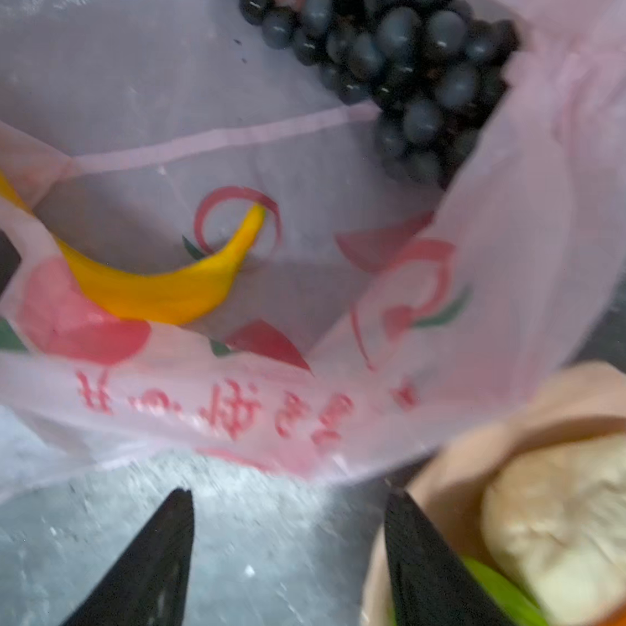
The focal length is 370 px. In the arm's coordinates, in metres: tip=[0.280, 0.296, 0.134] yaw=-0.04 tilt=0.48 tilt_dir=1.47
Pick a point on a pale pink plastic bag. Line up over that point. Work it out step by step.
Pale pink plastic bag: at (106, 74)
Where the gripper would land: (283, 446)
Error right in the picture ≈ -0.099 m
Error up in the picture ≈ 0.169 m
Picture right, in the arm's axes = (cos(yaw), sin(yaw)) = (cos(-0.04), sin(-0.04)) = (0.999, -0.040)
Picture up, in the arm's axes = (-sin(yaw), cos(yaw)) = (0.040, 0.999)
Move = error right * picture right + error up * picture up = -0.099 * (0.999, -0.040) + 0.169 * (0.040, 0.999) = (-0.092, 0.173) m
Target = tip + move = (0.280, 0.296) + (-0.092, 0.173) = (0.188, 0.469) m
Distance to move = sqrt((-0.092)^2 + 0.173^2) = 0.196 m
Lined up already (within 0.02 m)? 0.196 >= 0.02, so no
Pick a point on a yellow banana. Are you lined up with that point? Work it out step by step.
Yellow banana: at (172, 297)
Where the gripper would land: (283, 446)
Error right in the picture ≈ -0.058 m
Error up in the picture ≈ 0.051 m
Picture right, in the arm's axes = (cos(yaw), sin(yaw)) = (cos(-0.04), sin(-0.04)) = (0.999, -0.040)
Picture up, in the arm's axes = (-sin(yaw), cos(yaw)) = (0.040, 0.999)
Move = error right * picture right + error up * picture up = -0.058 * (0.999, -0.040) + 0.051 * (0.040, 0.999) = (-0.056, 0.053) m
Target = tip + move = (0.280, 0.296) + (-0.056, 0.053) = (0.224, 0.349) m
Distance to move = sqrt((-0.056)^2 + 0.053^2) = 0.077 m
Lined up (within 0.02 m)? 0.077 >= 0.02, so no
